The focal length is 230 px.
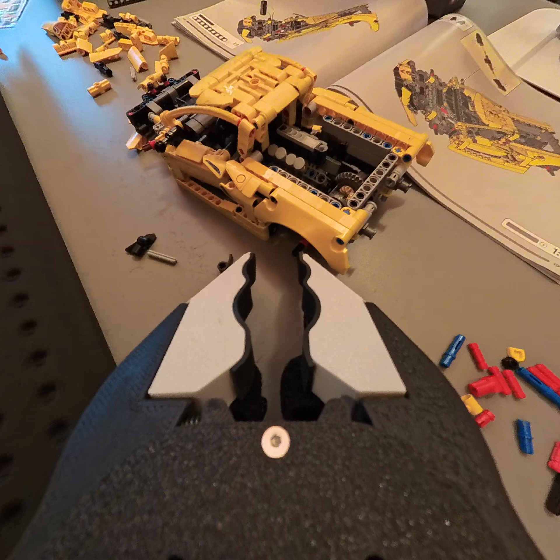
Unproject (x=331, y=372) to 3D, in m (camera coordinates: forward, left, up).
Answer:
(0.068, -0.015, -0.026)

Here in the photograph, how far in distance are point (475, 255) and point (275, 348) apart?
0.163 metres

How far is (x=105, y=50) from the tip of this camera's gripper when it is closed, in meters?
0.357

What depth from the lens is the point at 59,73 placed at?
0.279 metres

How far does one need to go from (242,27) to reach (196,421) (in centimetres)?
43.8

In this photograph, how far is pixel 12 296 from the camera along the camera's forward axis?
0.485ft

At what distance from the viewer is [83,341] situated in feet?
0.473

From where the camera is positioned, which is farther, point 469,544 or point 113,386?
point 113,386

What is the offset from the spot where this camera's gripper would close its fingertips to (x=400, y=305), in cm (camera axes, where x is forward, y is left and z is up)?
(0.9, -8.3, -3.3)

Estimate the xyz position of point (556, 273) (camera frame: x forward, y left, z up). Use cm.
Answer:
(16.2, -19.1, 0.5)

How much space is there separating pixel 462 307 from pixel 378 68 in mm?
221

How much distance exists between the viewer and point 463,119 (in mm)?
220

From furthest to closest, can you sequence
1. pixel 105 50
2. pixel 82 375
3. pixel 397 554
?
pixel 105 50 > pixel 82 375 > pixel 397 554

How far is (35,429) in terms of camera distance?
0.387 feet

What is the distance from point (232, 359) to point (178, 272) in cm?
12.4

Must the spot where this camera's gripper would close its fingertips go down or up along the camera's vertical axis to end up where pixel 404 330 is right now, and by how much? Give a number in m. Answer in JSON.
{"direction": "down", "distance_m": 0.048}

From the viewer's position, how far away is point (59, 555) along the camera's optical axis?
0.037 meters

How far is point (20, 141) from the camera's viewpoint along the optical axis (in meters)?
0.229

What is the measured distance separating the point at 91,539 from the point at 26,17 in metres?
0.608

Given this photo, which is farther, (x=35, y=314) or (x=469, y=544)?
(x=35, y=314)

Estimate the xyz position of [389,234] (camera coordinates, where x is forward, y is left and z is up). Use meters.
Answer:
(0.184, -0.086, 0.036)

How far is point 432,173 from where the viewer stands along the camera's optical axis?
0.201 meters

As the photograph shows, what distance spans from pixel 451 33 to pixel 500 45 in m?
0.097

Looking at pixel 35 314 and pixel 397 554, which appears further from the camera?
pixel 35 314

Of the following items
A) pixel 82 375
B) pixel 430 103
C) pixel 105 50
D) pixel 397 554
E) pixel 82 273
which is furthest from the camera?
pixel 105 50

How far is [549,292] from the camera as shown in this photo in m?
0.162

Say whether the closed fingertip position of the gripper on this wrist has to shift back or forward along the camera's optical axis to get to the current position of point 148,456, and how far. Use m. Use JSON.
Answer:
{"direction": "back", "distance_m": 0.105}
